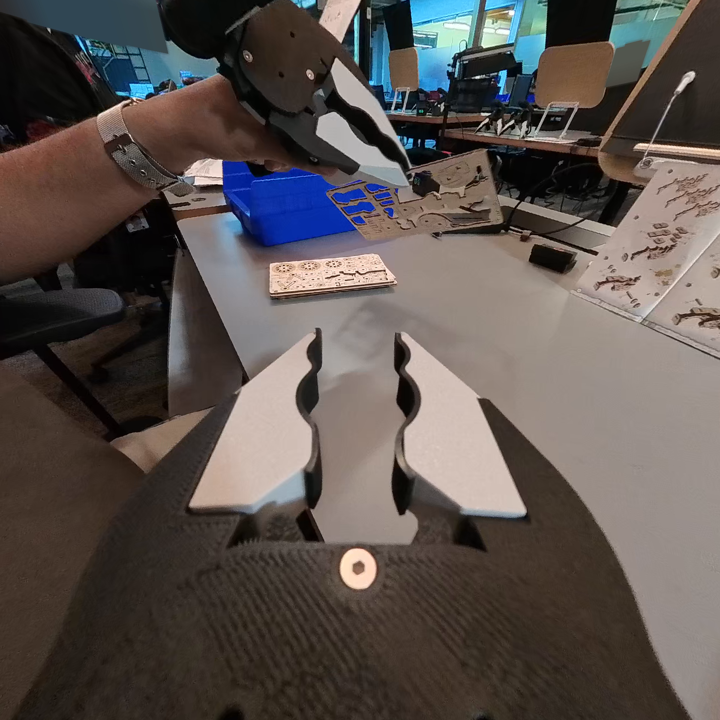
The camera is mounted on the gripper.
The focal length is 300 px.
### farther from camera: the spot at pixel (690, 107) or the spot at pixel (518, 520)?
spot at pixel (690, 107)

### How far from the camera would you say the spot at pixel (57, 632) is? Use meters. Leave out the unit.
0.135

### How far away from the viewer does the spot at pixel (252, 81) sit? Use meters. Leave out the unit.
0.185

